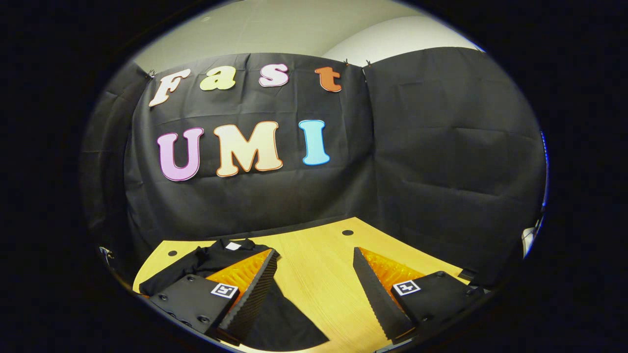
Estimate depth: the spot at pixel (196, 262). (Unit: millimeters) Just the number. 420
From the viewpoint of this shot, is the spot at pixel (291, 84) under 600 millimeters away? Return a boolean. false
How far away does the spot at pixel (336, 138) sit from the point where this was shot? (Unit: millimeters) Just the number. 955
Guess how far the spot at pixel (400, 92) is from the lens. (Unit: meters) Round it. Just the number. 0.73
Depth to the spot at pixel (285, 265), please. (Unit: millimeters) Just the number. 508
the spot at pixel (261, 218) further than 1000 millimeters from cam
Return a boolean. false
